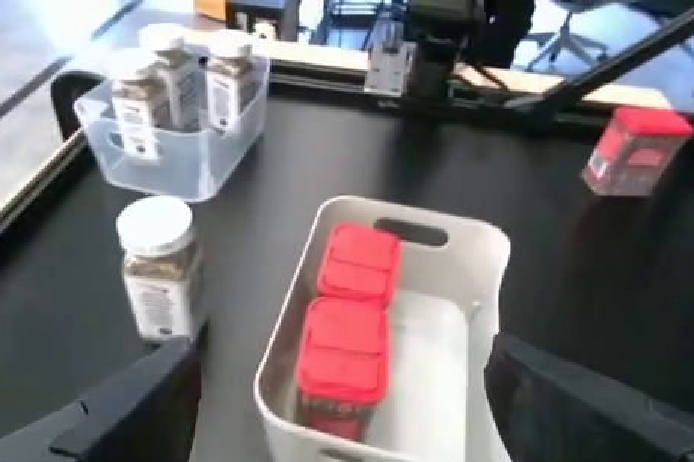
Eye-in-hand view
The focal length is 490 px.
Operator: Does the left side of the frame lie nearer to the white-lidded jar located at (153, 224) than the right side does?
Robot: Yes.
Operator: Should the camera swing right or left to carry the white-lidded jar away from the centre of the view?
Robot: Right.
